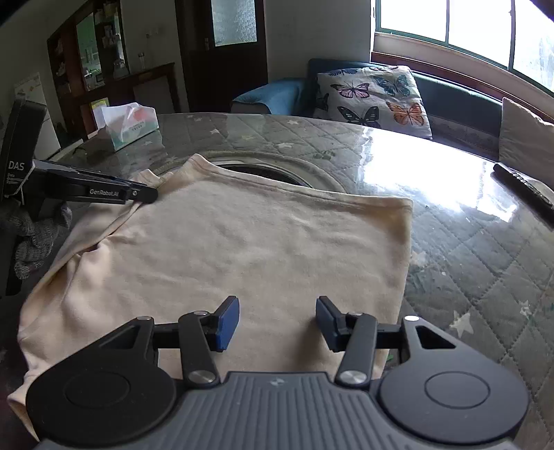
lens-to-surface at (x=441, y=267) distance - 0.190 metres
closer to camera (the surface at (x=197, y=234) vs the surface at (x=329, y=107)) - the surface at (x=197, y=234)
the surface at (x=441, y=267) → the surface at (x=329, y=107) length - 1.322 metres
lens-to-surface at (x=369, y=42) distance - 1.273 metres
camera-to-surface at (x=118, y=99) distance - 2.179 metres
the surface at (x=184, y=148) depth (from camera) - 0.393 metres
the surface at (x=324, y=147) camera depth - 0.363 metres
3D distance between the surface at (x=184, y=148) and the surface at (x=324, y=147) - 0.231 metres
